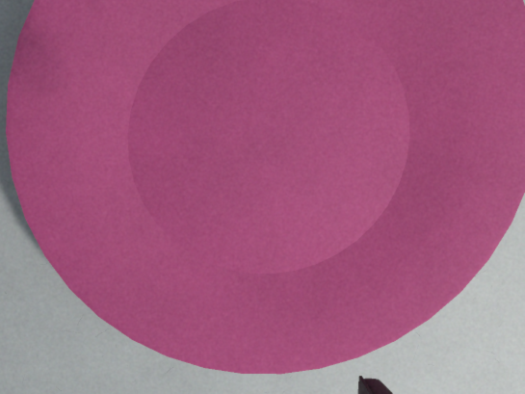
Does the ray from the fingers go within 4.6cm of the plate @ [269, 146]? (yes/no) no
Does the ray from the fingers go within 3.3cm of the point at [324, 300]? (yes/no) no
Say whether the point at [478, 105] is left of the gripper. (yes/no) no
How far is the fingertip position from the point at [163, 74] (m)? 0.154m
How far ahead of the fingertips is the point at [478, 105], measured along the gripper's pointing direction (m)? 0.116m
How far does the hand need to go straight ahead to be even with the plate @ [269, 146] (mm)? 130mm
